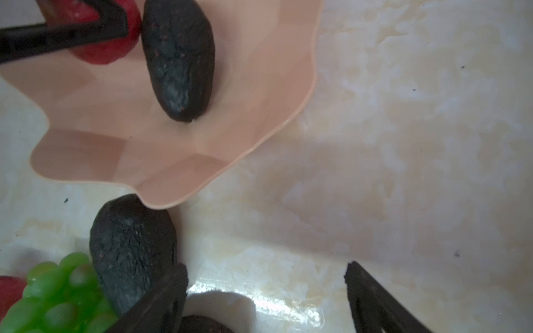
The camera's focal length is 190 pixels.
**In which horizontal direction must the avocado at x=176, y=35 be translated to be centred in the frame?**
Right

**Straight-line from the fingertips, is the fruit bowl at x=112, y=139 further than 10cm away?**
Yes

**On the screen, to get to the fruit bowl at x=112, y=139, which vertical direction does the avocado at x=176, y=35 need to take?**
Down

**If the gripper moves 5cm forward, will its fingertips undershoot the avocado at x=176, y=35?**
Yes

